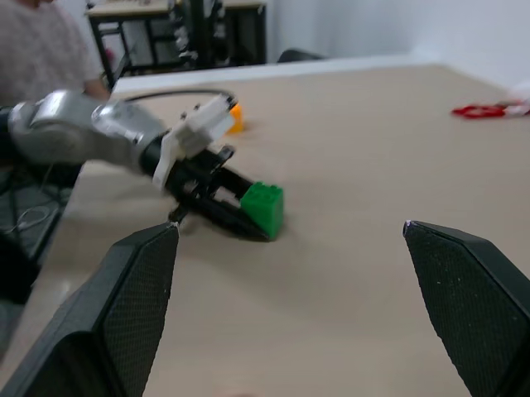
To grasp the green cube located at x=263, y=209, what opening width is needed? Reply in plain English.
To grasp the green cube located at x=263, y=209, the gripper must open about 4.6 centimetres.

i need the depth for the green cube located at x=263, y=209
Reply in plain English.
The estimated depth of the green cube located at x=263, y=209 from the camera is 29.8 centimetres.

